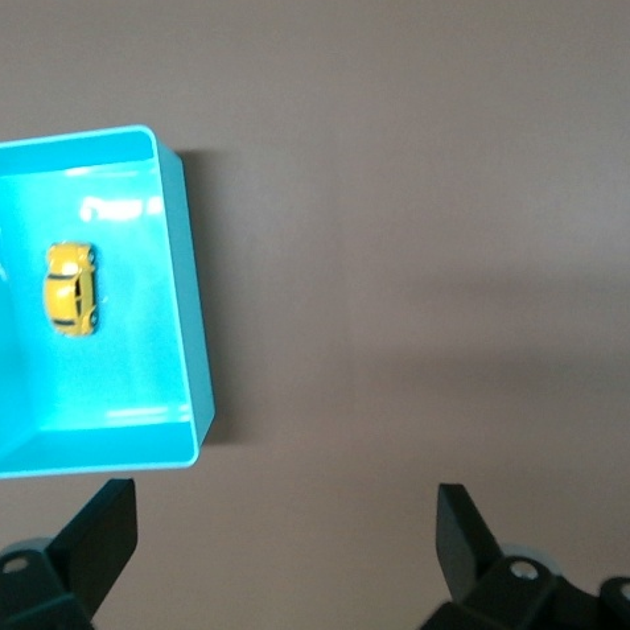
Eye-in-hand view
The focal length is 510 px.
With respect to the gripper, is the bin at pixel (186,287) located on the left or on the right? Reply in plain English.
Answer: The bin at pixel (186,287) lies to the gripper's left.
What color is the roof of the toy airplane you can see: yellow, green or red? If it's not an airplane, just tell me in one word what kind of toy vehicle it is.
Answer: Car
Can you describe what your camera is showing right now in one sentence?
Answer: A bright blue plastic bin with a small yellow toy car inside sits on a plain grayish-brown surface, with my two black gripper fingers at the bottom of the view.
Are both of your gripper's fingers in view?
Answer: Yes, both of my gripper's fingers are in view.
What distance along the pointing axis separates the jaws from the bin at pixel (186,287) in cm? Reply in plain English.
Answer: Counting only the direction the gripper points, the bin at pixel (186,287) is ahead of the jaw tips by 36.8 cm.
